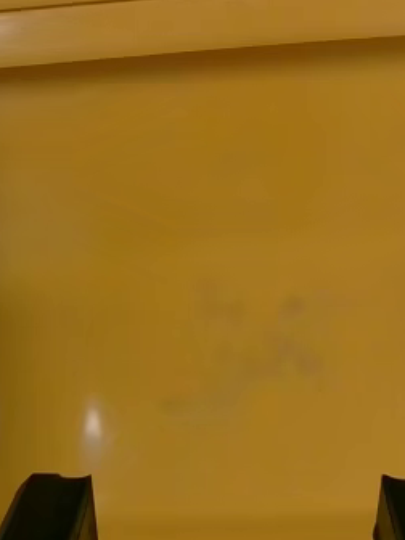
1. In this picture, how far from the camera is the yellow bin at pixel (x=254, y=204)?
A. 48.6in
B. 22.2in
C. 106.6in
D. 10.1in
D
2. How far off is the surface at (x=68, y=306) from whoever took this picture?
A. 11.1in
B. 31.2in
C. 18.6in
A
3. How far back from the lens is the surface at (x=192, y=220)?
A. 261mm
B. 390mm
A
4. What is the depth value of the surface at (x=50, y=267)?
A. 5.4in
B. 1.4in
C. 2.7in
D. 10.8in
D
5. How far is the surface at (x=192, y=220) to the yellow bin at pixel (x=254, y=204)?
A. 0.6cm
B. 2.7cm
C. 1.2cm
B
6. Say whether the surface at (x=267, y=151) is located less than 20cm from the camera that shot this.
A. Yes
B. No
B
